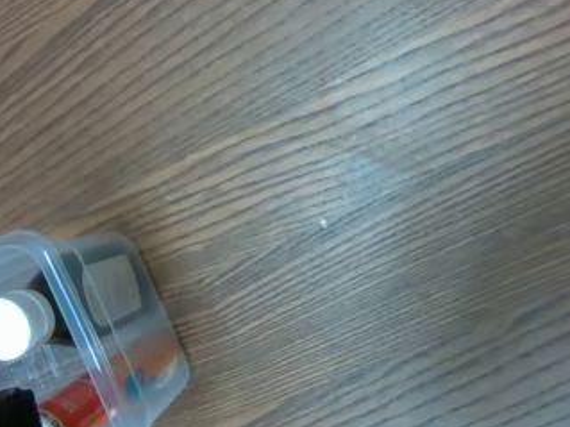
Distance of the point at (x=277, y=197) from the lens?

14 inches

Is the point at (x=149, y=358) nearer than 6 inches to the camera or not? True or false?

False

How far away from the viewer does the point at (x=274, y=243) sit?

14 inches

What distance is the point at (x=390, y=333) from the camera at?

14 inches

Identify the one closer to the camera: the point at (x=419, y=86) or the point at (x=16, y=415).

The point at (x=16, y=415)

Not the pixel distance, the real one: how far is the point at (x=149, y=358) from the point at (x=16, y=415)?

10 inches

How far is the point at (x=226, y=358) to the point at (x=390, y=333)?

4 inches

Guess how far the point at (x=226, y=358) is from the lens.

15 inches

